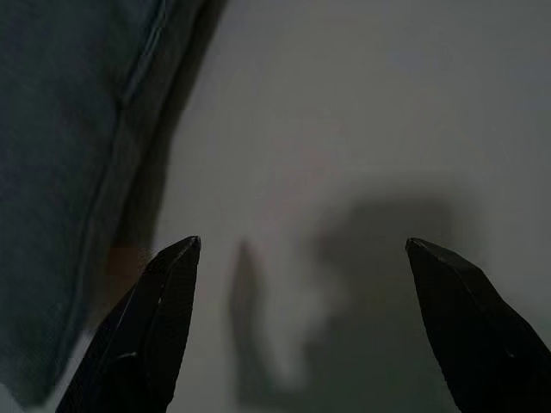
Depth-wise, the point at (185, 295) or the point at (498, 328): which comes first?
The point at (498, 328).
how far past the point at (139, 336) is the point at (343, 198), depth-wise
9 cm.
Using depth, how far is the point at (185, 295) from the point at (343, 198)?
9 cm.
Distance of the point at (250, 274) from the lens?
16 cm.
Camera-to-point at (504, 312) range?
7 cm.
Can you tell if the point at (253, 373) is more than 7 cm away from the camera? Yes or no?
Yes.
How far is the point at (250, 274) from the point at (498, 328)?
11 cm.
